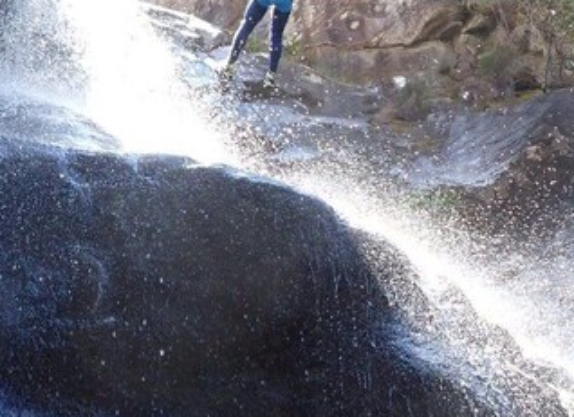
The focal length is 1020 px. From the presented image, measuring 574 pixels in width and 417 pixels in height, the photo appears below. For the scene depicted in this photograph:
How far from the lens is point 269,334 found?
5.13 m

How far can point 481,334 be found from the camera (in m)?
5.68

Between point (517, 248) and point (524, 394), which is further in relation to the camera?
point (517, 248)

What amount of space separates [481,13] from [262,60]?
285 centimetres

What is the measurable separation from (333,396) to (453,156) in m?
6.53

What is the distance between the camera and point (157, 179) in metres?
5.46

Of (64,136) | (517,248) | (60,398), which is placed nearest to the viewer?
(60,398)

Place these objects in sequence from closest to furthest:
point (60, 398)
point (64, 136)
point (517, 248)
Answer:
point (60, 398)
point (64, 136)
point (517, 248)

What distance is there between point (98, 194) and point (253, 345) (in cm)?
112

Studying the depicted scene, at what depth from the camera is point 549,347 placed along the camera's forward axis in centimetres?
733

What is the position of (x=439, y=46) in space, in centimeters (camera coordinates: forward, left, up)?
(1274, -191, 203)

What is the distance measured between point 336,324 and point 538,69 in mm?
8087

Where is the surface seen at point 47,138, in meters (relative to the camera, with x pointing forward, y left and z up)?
(6.47, 1.44, 0.43)

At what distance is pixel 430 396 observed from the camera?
5.05 metres

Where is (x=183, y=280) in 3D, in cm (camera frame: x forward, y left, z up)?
(515, 51, -36)

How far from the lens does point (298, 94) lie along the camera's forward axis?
40.3 ft

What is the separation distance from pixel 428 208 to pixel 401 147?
155cm

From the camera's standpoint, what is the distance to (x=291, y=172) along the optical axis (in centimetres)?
1011

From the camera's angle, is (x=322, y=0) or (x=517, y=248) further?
(x=322, y=0)

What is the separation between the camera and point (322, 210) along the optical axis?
5.59 metres

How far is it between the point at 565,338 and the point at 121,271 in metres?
3.81

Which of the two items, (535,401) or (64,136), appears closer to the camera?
(535,401)

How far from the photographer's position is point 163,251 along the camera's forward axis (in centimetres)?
521
